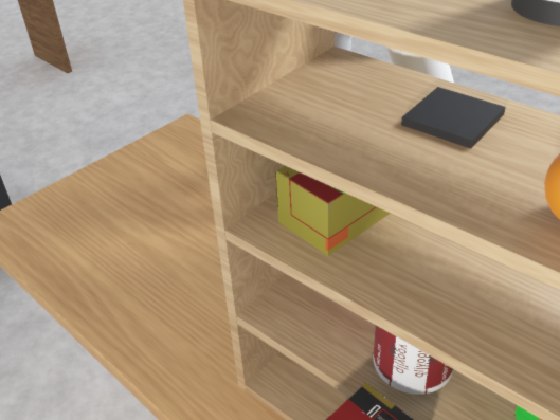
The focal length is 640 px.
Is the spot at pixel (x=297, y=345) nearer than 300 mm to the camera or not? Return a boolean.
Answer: false
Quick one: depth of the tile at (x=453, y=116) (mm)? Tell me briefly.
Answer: 554 mm or so.
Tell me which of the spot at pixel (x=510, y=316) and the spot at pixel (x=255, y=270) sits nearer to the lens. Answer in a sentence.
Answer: That would be the spot at pixel (x=510, y=316).
